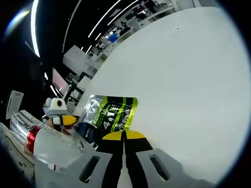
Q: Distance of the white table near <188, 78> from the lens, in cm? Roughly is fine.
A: Somewhere near 9 centimeters.
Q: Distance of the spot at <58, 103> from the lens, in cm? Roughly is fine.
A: Somewhere near 24 centimeters.
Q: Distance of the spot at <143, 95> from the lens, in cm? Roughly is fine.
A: Somewhere near 14 centimeters.
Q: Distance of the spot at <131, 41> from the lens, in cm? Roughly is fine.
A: Somewhere near 51 centimeters.
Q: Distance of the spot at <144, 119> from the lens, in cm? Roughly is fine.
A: Somewhere near 11 centimeters.
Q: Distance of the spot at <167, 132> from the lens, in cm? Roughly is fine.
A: Somewhere near 8 centimeters.
